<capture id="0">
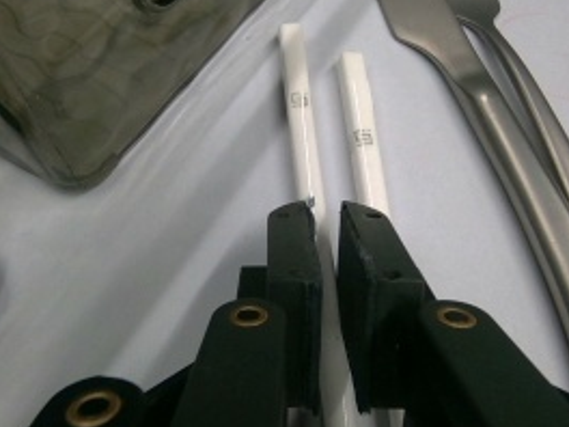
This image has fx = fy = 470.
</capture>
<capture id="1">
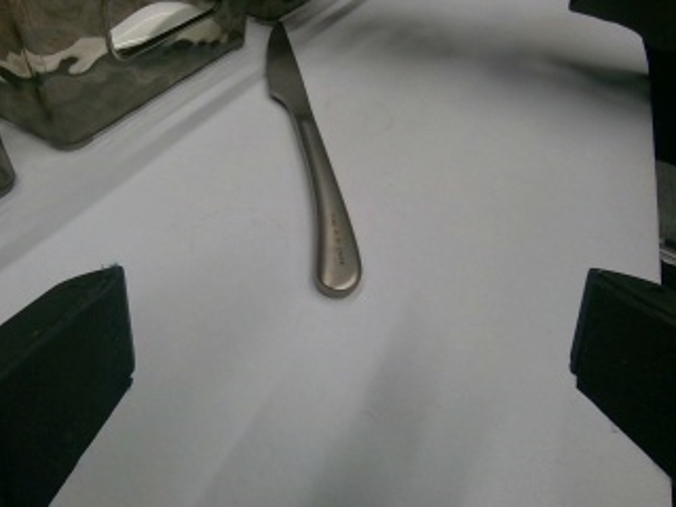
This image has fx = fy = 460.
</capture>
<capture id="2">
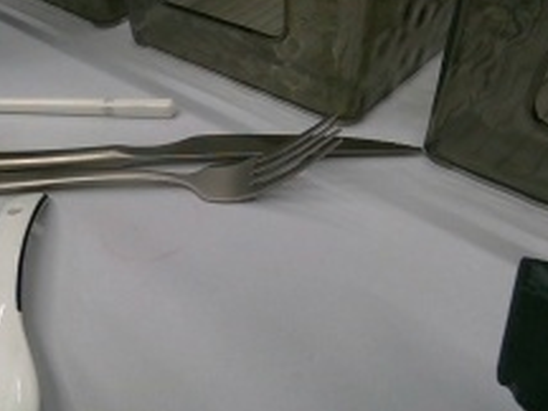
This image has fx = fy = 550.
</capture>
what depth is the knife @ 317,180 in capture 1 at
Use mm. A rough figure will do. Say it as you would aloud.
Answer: Two hundred fourteen millimetres.
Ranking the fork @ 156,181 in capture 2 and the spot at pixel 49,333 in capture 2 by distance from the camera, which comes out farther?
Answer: The fork @ 156,181 in capture 2.
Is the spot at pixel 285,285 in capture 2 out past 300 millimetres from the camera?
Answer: Nope.
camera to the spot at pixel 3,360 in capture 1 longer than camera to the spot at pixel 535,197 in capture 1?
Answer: Nope.
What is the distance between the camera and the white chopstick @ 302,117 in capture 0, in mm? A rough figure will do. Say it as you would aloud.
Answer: One hundred thirty-two millimetres.
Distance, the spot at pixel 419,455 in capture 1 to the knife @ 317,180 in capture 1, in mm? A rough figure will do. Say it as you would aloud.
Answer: One hundred twenty-four millimetres.
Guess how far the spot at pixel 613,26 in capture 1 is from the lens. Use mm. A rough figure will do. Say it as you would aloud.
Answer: Four hundred thirty-six millimetres.
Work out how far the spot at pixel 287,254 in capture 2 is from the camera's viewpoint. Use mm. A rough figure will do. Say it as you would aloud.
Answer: One hundred ninety-nine millimetres.
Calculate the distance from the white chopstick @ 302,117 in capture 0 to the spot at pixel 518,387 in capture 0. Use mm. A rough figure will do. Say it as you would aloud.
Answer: Ninety-four millimetres.
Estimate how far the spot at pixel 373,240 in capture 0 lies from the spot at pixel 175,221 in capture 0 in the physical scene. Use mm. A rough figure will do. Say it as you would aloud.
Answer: Fifty-six millimetres.
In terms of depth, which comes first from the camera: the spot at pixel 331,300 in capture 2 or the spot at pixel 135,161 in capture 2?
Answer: The spot at pixel 331,300 in capture 2.
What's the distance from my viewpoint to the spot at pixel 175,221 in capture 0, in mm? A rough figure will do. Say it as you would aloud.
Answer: One hundred nineteen millimetres.
